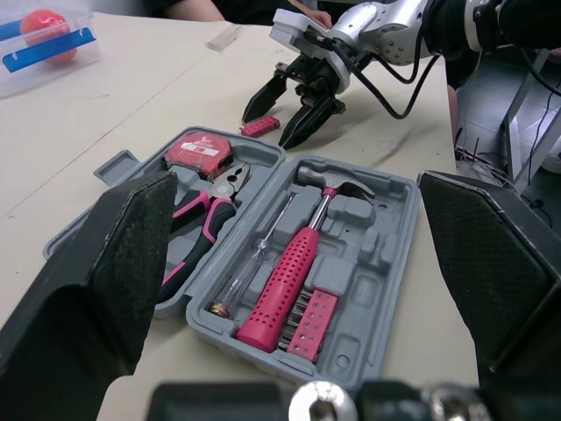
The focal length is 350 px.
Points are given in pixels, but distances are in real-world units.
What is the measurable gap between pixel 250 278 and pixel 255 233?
3.8 centimetres

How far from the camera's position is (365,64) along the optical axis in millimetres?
391

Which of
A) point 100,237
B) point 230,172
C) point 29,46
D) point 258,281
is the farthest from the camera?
point 29,46

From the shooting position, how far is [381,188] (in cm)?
30.4

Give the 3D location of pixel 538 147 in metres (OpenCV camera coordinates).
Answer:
(0.845, -0.204, 1.109)

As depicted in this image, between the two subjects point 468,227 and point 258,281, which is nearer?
point 468,227

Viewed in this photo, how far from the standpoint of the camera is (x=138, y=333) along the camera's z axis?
71 millimetres

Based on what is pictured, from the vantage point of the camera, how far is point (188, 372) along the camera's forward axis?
204mm

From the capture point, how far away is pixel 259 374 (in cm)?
20.1

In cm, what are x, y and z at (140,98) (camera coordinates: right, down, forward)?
(-19.9, -15.9, 48.7)

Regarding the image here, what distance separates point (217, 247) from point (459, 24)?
0.31 meters

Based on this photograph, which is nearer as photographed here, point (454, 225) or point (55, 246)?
point (454, 225)

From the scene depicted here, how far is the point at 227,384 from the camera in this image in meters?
0.05

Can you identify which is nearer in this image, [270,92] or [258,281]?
[258,281]

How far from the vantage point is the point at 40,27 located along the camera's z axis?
51.1 cm

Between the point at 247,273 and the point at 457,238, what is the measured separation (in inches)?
7.08

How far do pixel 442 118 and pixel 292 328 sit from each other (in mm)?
349

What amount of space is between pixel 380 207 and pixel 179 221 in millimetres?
170

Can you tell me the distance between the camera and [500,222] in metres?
0.07

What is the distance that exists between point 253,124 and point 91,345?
0.37 meters

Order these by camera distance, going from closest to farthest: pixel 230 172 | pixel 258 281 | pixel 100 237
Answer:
1. pixel 100 237
2. pixel 258 281
3. pixel 230 172

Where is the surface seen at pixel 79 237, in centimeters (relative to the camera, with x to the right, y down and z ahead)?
(-3.6, 0.5, 6.2)

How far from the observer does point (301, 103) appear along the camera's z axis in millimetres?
382
